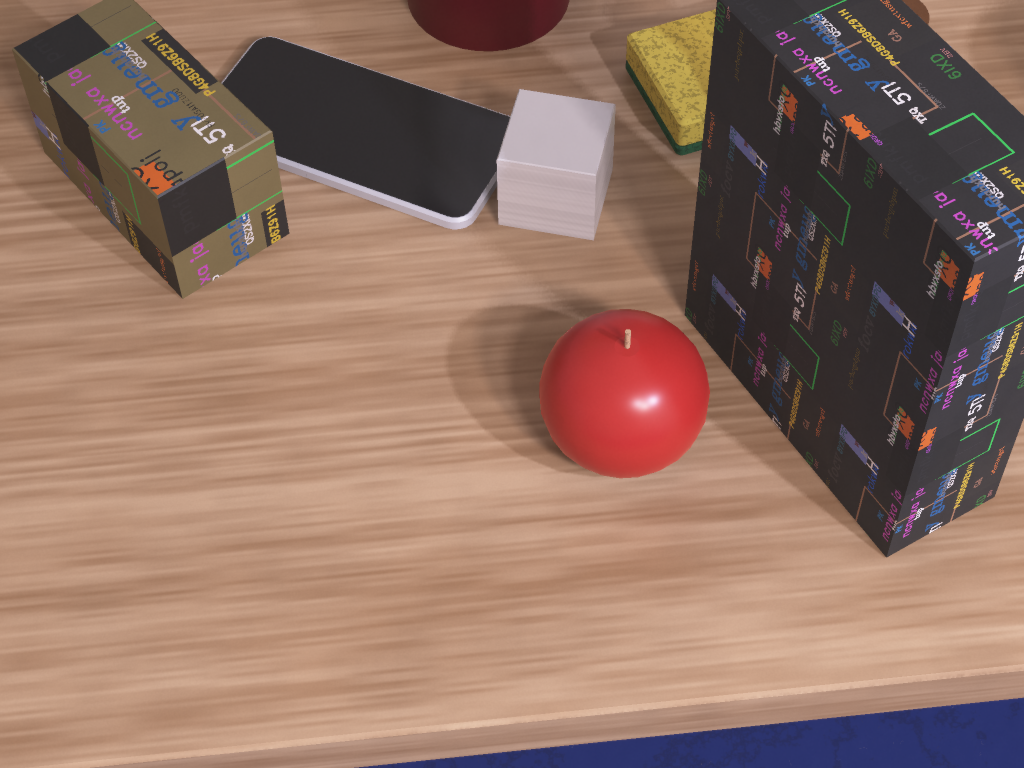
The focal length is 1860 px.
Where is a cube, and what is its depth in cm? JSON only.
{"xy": [555, 164], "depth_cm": 86.5}
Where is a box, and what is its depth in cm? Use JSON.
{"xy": [154, 142], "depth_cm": 84.1}
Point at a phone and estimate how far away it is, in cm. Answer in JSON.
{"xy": [372, 132], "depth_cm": 93.2}
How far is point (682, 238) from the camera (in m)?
0.899
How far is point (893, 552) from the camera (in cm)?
79.3
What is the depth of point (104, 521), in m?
0.809
